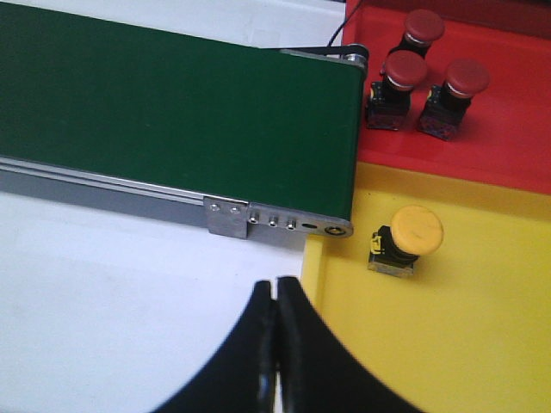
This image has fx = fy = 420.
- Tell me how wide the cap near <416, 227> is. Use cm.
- 3.6 cm
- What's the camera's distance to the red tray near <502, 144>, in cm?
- 43.3 cm
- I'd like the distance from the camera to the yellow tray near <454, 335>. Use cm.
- 34.4 cm
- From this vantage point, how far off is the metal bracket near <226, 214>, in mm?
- 328 mm
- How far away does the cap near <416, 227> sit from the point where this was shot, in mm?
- 302 mm
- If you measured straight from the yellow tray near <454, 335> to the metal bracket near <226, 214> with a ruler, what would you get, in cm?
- 20.7 cm
